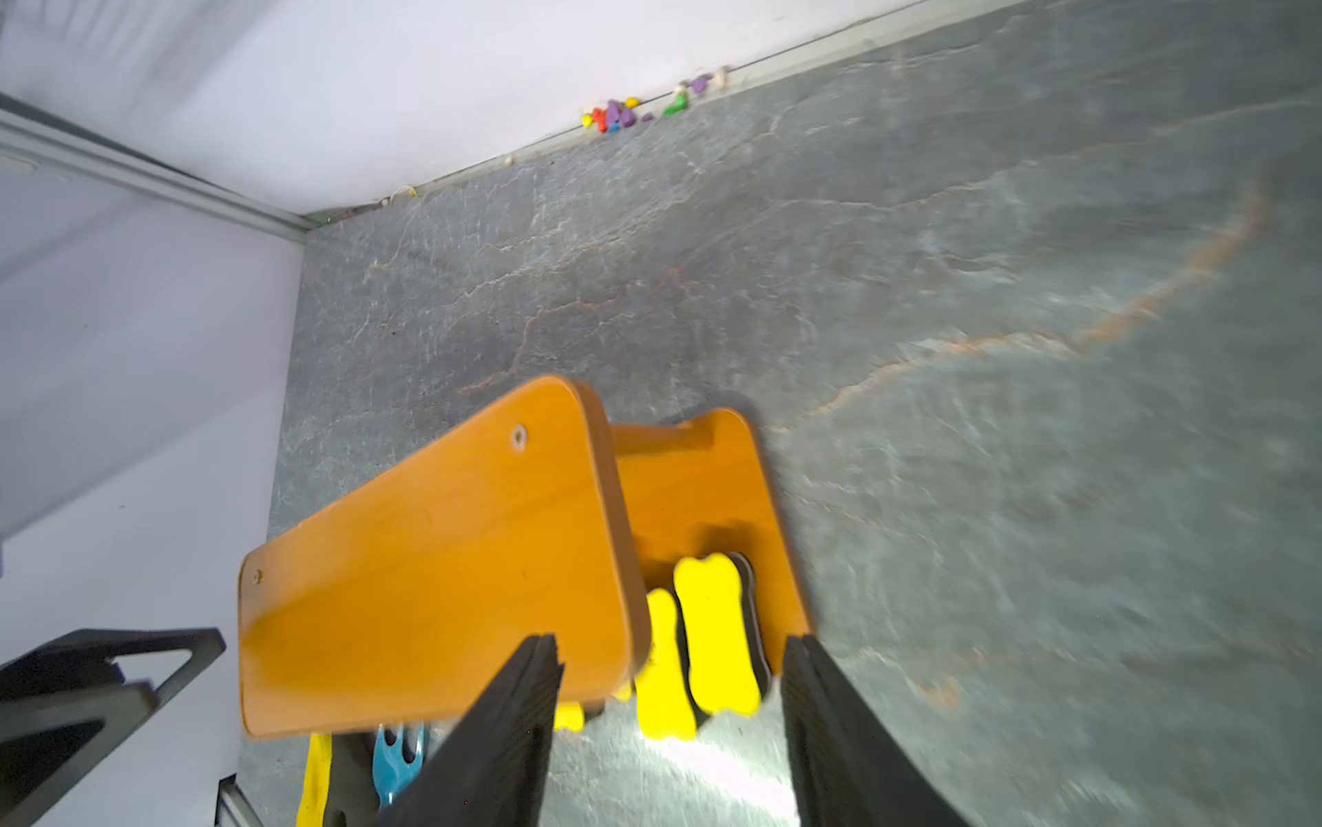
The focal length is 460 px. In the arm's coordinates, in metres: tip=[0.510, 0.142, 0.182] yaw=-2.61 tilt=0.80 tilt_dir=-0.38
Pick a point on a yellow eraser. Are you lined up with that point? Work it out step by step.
Yellow eraser: at (709, 584)
Where the gripper would land if lowered vertically: (842, 552)
Error right in the image ≈ -0.062 m
Error up in the image ≈ -0.017 m
Image right, in the arm's axes = (cos(yaw), sin(yaw)) = (cos(-2.61), sin(-2.61)) = (-0.862, -0.507)
Image up, in the arm's axes = (-sin(yaw), cos(yaw)) = (0.507, -0.862)
Move = error right × image right + error up × image up = -0.062 × (-0.862, -0.507) + (-0.017) × (0.507, -0.862) = (0.045, 0.046) m
Target = tip + move = (0.510, 0.142) + (0.045, 0.046) = (0.555, 0.188) m
Distance to move = √(0.045² + 0.046²) = 0.064 m
Lined up (within 0.02 m)? 0.064 ≥ 0.02, so no
